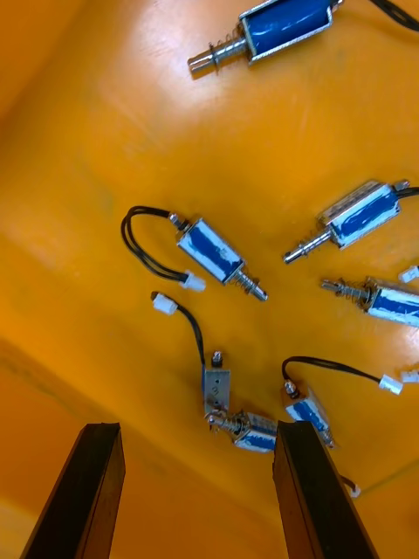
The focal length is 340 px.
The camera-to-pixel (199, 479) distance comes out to twenty-two centimetres.
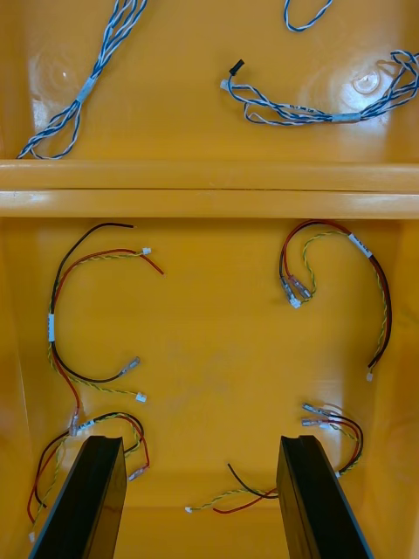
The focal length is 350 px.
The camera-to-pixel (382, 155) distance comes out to twenty-five centimetres.
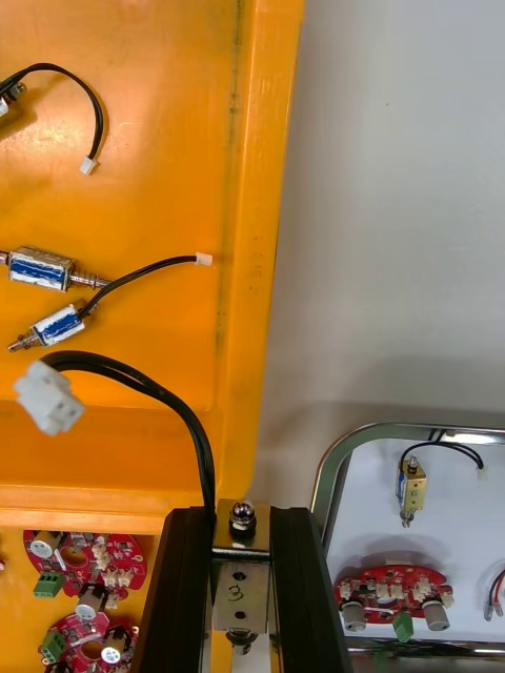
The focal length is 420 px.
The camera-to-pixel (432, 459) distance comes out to twenty-eight centimetres.
